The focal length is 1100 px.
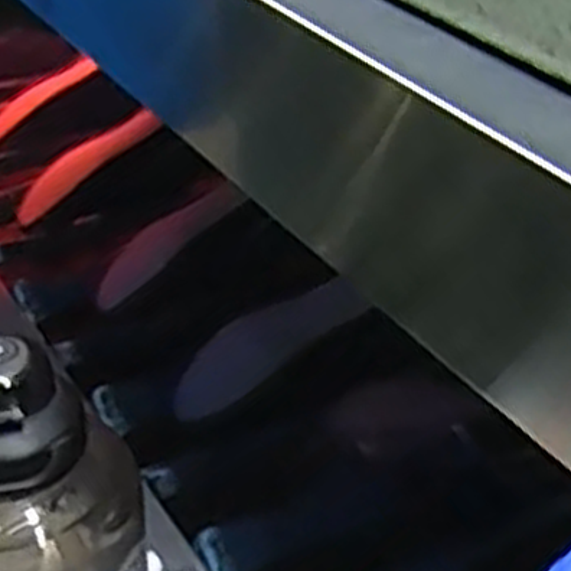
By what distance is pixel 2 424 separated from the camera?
20.55 inches

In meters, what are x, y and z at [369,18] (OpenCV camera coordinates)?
(0.031, -0.099, 0.403)

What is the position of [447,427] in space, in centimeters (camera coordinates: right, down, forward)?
(10.7, 9.4, 72.5)

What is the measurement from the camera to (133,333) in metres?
0.962

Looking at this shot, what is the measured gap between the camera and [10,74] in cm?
122.2

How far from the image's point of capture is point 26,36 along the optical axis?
3.912ft

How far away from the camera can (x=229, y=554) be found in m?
0.772

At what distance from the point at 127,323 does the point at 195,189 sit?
0.153m

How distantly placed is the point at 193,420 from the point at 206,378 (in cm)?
3.5

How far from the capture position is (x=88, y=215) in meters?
1.066

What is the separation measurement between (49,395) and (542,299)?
28.1 cm

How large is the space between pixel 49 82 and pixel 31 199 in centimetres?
18.0

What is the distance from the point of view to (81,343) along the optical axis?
37.25 inches

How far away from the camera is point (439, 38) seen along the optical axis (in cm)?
39.5

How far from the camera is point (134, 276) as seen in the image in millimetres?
993

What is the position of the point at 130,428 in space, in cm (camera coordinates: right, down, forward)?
(-11.8, 11.0, 87.0)
